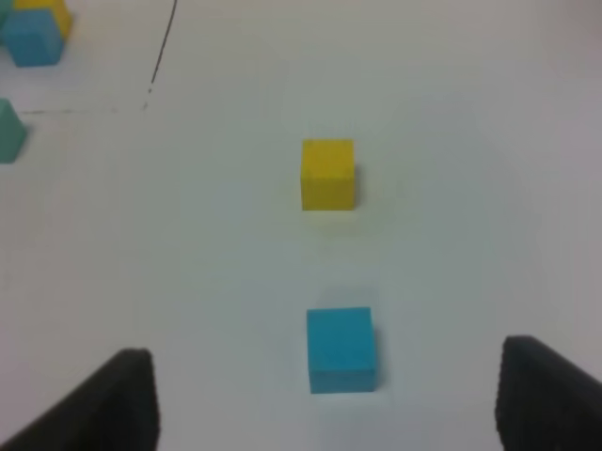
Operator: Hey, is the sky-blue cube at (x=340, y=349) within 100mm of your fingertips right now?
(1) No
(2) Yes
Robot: 1
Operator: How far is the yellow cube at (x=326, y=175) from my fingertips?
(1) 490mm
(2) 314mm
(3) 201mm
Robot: 2
